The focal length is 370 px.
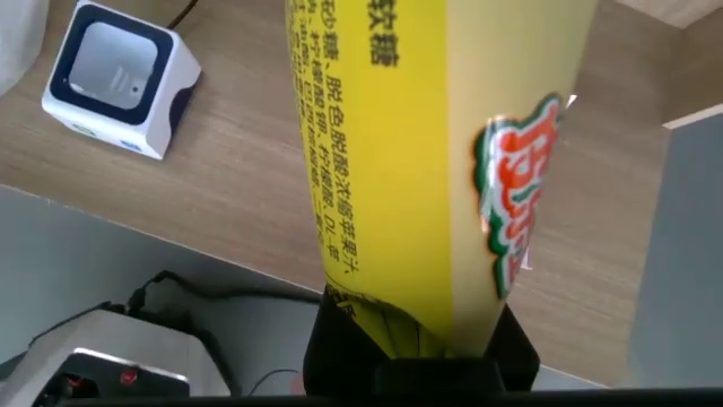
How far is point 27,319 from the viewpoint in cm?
93.9

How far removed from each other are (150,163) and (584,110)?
1.679 ft

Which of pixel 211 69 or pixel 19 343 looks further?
pixel 19 343

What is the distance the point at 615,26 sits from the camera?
48.9 centimetres

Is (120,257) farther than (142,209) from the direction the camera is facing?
Yes

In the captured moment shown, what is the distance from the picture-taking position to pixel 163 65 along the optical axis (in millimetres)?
331

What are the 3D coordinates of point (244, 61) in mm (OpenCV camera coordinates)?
(-128, -157, 410)

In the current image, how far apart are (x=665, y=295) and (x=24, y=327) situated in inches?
72.01

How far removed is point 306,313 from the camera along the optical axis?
1.07 metres

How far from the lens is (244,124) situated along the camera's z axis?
0.40 meters

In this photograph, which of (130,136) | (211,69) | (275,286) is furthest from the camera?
(275,286)

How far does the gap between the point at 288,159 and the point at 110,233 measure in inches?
34.27

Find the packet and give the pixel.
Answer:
(384, 170)

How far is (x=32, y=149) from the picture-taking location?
1.209 ft

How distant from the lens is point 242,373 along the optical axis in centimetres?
100.0

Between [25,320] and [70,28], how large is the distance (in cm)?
97.1

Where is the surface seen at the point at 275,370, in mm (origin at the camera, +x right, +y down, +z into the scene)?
(-233, 465, 1019)

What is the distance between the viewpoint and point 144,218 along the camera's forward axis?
1.232ft
